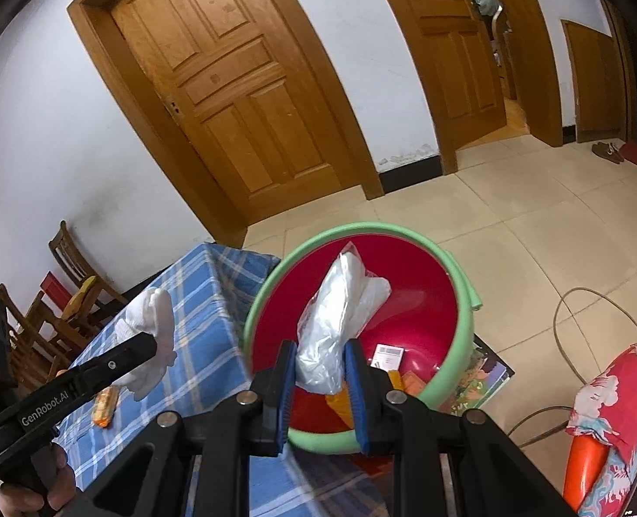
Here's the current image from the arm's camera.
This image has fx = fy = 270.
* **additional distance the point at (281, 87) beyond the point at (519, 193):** 21 centimeters.
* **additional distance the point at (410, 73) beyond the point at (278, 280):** 61 centimeters.
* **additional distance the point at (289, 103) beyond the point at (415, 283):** 91 centimeters.
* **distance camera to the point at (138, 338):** 14 centimeters.
